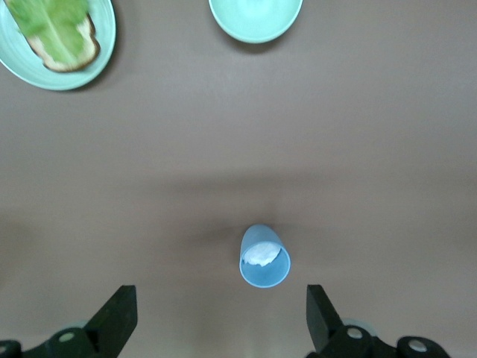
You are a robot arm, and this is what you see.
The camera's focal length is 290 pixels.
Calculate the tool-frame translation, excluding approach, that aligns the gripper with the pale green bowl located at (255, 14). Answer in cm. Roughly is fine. Right: 3 cm / up: 30 cm.
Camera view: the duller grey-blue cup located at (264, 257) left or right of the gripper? Right.
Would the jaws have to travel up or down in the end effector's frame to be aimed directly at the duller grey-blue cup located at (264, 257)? Down.
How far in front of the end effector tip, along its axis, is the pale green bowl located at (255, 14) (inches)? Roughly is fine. 13 in.
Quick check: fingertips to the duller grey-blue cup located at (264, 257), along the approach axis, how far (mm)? 338 mm.
